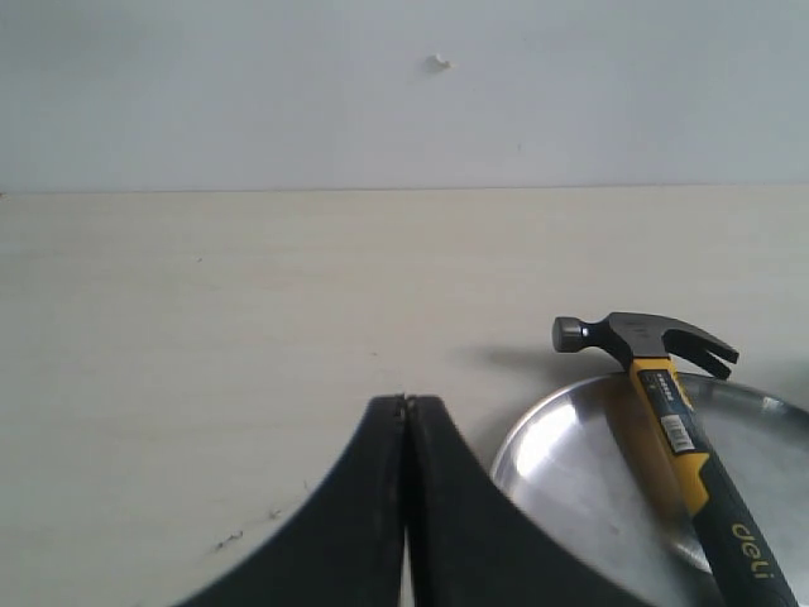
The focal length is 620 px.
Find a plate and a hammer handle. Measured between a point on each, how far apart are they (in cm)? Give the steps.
Plate: pixel (574, 464), depth ≈ 35.7 cm
Hammer handle: pixel (751, 581), depth ≈ 27.8 cm
Offset across the image ≈ 6.3 cm
Depth offset = 35.7 - 27.8 = 7.9 cm
Straight-line distance = √(offset across the image² + depth offset²) = √(6.3² + 7.9²) = 10.1 cm
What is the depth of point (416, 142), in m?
0.581
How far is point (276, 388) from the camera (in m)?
0.393
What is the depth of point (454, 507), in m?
0.078
